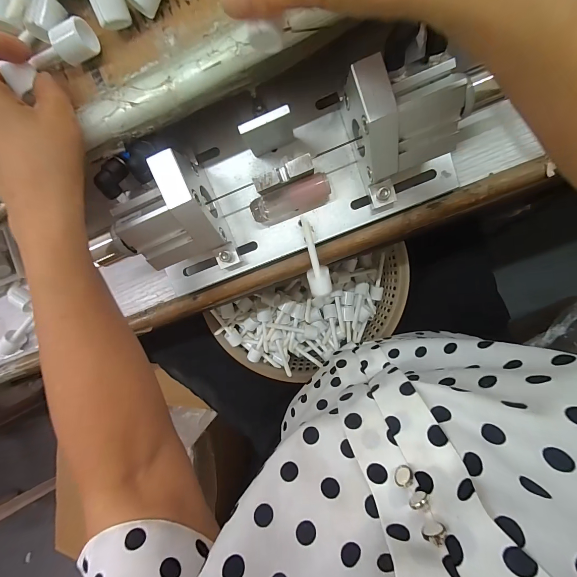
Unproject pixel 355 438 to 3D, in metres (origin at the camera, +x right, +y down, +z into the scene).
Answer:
(0.041, 0.092, 0.183)

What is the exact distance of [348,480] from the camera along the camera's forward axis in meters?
0.178

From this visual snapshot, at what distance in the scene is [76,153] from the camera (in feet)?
0.600

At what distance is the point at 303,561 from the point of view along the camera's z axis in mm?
158

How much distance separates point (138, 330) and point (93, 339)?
135 mm

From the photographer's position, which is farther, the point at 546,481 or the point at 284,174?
the point at 284,174

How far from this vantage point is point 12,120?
162 mm

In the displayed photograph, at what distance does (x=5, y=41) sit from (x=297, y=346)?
0.420m

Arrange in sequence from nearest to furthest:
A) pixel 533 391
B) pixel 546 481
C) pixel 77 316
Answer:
pixel 546 481, pixel 533 391, pixel 77 316

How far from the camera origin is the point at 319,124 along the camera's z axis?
0.259 metres

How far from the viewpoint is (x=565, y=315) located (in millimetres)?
509

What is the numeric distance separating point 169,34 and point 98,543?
1.055 ft

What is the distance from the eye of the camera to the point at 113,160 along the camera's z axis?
0.702 ft

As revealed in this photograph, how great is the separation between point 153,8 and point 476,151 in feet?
0.907

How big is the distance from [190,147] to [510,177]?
0.279 m

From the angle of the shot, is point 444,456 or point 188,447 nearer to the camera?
point 444,456

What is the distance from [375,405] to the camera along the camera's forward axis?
19.2 centimetres

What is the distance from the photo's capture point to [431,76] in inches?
7.75

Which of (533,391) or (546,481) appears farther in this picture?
(533,391)

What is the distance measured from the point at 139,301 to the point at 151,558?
0.225 meters

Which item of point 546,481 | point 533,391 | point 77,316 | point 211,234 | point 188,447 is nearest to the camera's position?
point 546,481

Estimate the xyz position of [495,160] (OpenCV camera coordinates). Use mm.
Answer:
(185, -114, 268)

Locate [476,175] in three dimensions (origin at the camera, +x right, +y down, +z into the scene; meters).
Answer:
(0.172, -0.103, 0.273)
